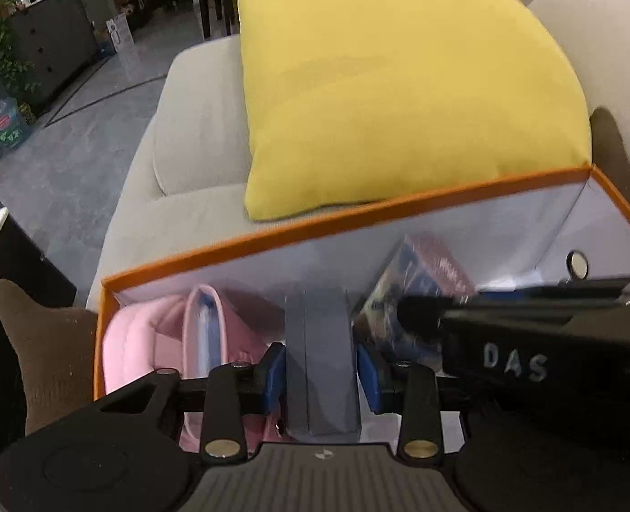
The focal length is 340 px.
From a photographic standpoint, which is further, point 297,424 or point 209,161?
point 209,161

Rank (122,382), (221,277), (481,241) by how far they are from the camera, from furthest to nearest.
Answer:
(481,241) → (221,277) → (122,382)

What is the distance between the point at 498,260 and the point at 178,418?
219mm

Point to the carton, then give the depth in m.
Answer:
(425, 267), 0.152 m

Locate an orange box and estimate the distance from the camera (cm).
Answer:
(366,214), 15.0 cm

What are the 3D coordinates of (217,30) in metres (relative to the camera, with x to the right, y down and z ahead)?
(-0.776, -1.789, 2.166)

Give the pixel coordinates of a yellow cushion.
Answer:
(403,86)

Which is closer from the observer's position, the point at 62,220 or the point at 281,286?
the point at 281,286

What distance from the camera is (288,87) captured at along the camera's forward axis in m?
0.27

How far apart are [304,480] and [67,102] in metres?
2.94

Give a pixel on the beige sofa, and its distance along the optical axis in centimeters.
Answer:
(195, 125), 39.1 centimeters

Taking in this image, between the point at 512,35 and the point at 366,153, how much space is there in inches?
9.46

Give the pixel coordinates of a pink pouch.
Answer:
(212, 329)

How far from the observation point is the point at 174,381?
0.09m

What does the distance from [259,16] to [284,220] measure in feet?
0.74

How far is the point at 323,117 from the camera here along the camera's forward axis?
0.882 ft

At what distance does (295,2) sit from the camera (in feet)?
0.93

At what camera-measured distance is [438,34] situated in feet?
0.87

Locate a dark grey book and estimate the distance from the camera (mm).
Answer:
[321, 343], 137 mm

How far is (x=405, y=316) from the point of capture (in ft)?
0.48

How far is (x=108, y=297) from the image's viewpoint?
143 mm

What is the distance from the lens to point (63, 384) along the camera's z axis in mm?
223

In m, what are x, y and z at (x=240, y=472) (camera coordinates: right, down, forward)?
(-0.014, 0.040, 0.052)
